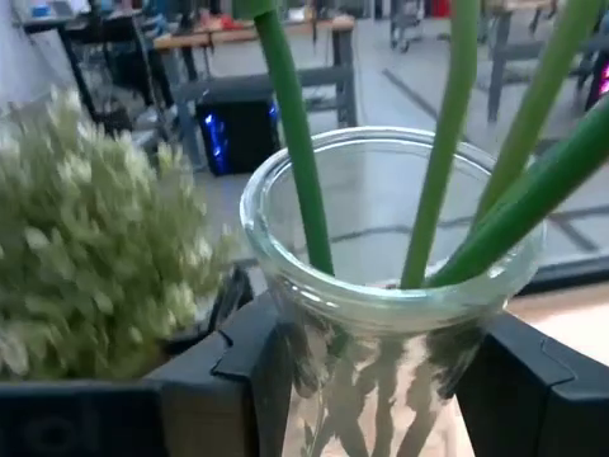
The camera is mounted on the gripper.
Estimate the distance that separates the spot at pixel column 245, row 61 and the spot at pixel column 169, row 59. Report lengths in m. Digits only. 0.587
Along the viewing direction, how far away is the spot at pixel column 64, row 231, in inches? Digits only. 6.7
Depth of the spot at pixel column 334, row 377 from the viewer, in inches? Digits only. 2.6
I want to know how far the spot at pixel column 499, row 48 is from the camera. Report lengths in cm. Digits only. 288.8
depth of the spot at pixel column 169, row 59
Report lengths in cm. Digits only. 277.3
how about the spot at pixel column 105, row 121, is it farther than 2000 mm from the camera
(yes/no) yes
